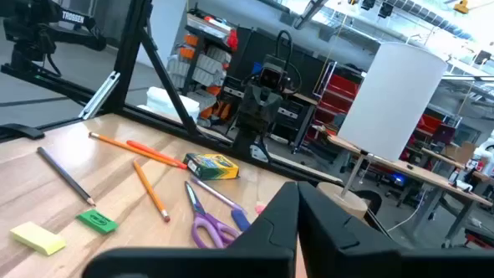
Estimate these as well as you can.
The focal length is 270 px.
1. Hauling the blue eraser at x=238, y=216 over to the orange pencil at x=155, y=198, which side of the blue eraser at x=238, y=216 is the trailing side, left or right? Answer in JSON.
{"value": "right"}
2. If I exchange the positions of the blue eraser at x=238, y=216 and the orange pencil at x=155, y=198, which way does the blue eraser at x=238, y=216 travel in this photo, right or left? Answer in JSON.
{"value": "left"}
